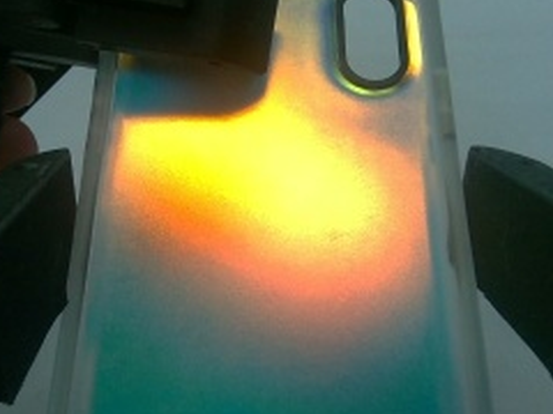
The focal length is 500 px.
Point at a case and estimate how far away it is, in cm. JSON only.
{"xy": [270, 343], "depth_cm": 7.6}
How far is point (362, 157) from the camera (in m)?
0.087
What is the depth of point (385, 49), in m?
0.275
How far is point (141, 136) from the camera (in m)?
0.090
